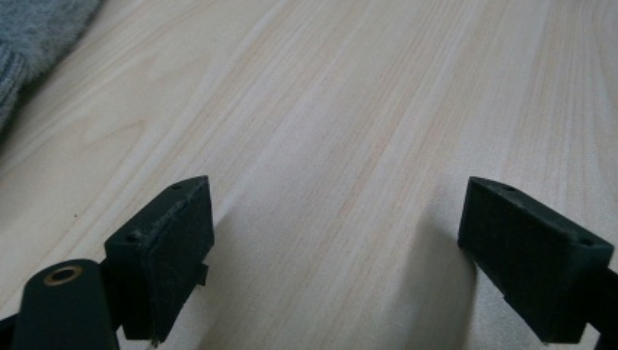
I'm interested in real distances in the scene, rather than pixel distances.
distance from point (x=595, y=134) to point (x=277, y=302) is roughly 14cm
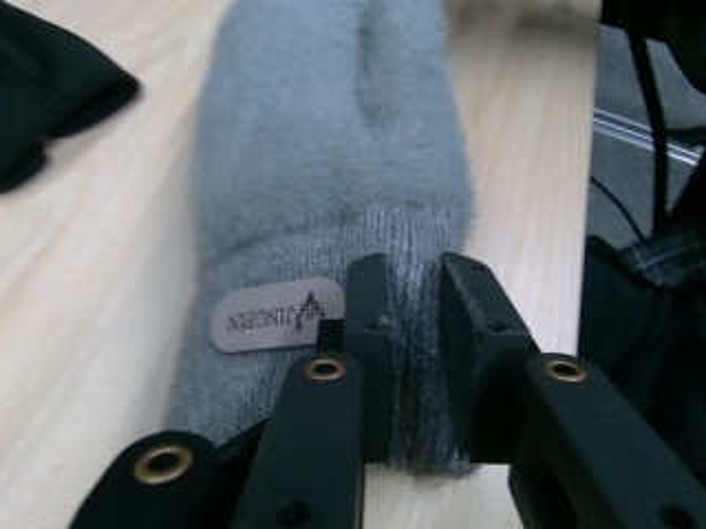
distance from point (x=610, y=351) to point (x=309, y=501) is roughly 31cm
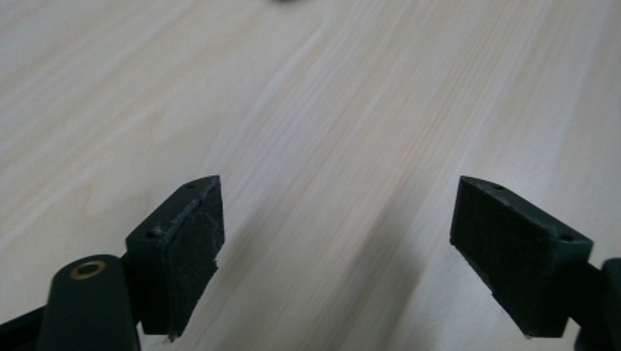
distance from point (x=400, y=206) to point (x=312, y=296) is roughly 5cm
